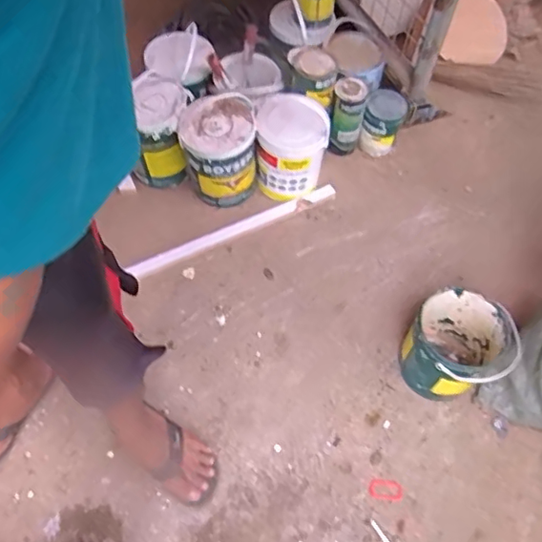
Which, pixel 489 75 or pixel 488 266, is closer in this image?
pixel 488 266

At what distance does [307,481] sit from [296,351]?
0.902 feet

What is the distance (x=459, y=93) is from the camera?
160.8 cm

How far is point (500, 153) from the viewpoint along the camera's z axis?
1547 millimetres

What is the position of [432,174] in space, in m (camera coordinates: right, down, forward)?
(0.436, -0.261, 1.482)

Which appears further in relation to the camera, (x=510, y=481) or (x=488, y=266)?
(x=488, y=266)

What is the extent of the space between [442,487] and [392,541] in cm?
14.6

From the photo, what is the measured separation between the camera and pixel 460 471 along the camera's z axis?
1.10 metres

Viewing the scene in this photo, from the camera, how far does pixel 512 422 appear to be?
1.14 m

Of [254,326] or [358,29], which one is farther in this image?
[358,29]

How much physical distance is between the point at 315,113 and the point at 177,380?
2.250 feet

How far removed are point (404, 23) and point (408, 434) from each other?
1.01 m

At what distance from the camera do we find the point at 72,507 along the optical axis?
3.456ft

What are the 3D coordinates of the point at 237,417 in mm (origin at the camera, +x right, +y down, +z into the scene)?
(-71, 308, 1155)

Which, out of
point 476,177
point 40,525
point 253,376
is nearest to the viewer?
point 40,525

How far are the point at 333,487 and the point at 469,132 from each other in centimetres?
103.2

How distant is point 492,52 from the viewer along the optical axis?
156.6 cm

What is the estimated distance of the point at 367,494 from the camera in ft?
3.54

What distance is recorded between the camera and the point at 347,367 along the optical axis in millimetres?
1208

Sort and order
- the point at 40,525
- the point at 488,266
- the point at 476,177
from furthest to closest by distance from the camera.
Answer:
1. the point at 476,177
2. the point at 488,266
3. the point at 40,525

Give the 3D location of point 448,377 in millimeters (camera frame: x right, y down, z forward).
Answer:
(338, 203, 1048)

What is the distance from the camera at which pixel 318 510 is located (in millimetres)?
1067

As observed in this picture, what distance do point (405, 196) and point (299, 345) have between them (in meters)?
0.51
